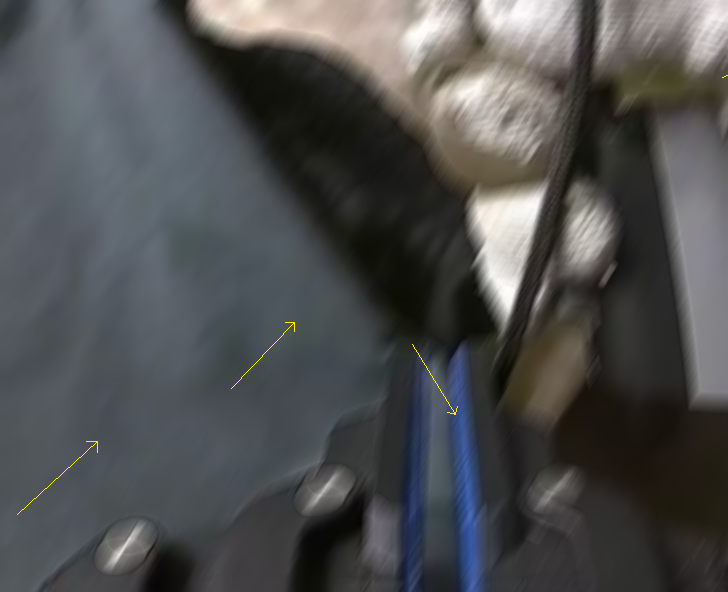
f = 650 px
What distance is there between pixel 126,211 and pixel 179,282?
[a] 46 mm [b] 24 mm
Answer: b
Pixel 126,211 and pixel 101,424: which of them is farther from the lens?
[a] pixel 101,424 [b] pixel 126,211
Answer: b
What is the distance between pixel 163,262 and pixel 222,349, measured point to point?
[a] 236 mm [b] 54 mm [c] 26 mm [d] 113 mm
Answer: c
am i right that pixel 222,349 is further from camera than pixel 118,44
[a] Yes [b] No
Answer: b
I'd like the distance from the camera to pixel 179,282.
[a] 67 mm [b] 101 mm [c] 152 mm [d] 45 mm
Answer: c
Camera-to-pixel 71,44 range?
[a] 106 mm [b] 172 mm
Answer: b
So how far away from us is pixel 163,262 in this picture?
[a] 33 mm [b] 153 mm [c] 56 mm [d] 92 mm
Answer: b
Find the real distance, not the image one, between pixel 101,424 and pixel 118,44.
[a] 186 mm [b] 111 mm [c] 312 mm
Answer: b
